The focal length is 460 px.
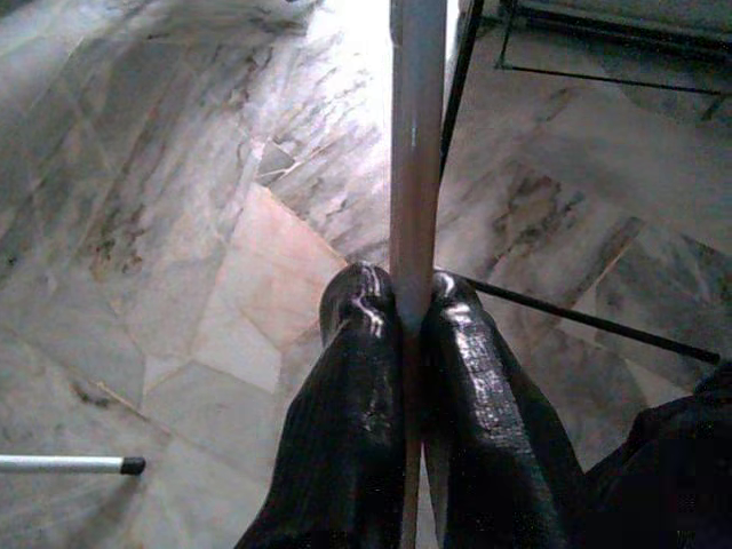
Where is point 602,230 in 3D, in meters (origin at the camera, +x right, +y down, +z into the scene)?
(0.454, -0.078, 0.891)

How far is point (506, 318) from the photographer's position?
0.814 meters

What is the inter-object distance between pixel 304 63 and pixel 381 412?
121.7 cm

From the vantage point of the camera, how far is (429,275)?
0.273 ft

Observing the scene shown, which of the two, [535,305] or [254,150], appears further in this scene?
[254,150]

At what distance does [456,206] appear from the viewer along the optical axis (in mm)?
930

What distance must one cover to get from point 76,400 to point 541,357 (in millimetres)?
780

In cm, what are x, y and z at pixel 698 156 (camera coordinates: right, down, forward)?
(69.2, -24.0, 96.5)

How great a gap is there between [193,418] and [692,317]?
86.8 centimetres

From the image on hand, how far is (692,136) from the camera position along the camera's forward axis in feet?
3.247

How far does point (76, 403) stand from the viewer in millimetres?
767

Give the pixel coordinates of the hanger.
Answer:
[414, 150]

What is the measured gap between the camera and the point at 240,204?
943mm

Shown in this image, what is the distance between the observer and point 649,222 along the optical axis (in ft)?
2.944

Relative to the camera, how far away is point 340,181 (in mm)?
968

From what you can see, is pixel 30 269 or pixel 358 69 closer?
pixel 30 269

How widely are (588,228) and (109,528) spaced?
3.123ft
